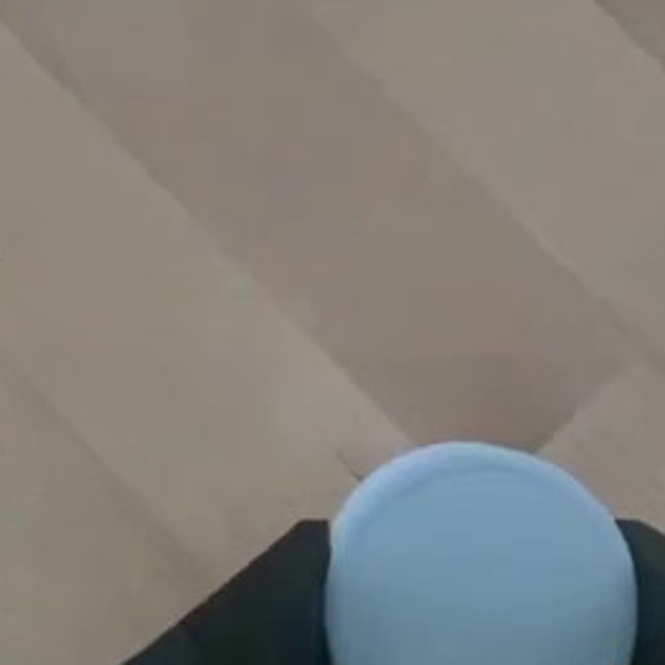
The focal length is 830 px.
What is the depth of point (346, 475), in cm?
16.6
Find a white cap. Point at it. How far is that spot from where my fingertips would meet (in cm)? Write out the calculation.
Where the fingertips would meet: at (469, 573), depth ≈ 10.9 cm
White cap: at (483, 595), depth ≈ 9.0 cm
Ahead = object depth − fingertip depth = 9.0 − 10.9 = -1.9 cm
Right of the fingertips ≈ 0.0 cm
Down from the fingertips ≈ -0.1 cm
Straight-line distance = √(ahead² + right² + down²) = √((-1.9)² + 0.0² + (-0.1)²) = 1.9 cm
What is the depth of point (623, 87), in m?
0.17
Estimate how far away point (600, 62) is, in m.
0.18
